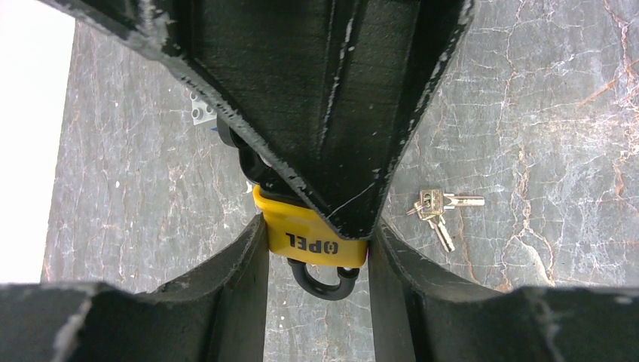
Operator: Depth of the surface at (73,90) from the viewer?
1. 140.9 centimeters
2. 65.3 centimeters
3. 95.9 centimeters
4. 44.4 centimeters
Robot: 4. 44.4 centimeters
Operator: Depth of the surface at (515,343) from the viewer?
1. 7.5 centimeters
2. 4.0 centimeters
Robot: 2. 4.0 centimeters
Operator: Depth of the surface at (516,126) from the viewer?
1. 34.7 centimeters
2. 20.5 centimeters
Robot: 2. 20.5 centimeters
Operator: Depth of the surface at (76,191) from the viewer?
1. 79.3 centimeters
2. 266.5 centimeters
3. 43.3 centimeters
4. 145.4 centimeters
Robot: 3. 43.3 centimeters
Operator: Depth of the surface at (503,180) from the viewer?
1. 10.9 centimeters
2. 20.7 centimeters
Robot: 2. 20.7 centimeters
